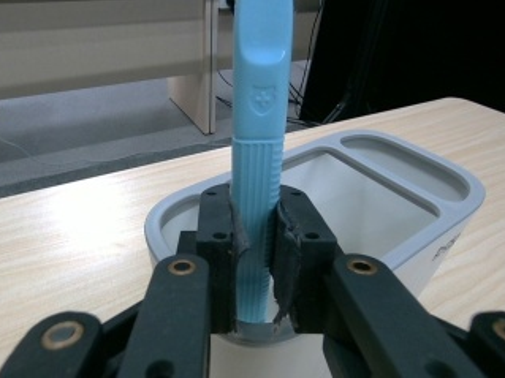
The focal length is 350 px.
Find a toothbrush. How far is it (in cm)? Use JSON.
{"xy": [263, 15], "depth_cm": 7.5}
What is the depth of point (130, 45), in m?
1.344
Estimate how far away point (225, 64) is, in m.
1.583
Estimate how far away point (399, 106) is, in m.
1.288
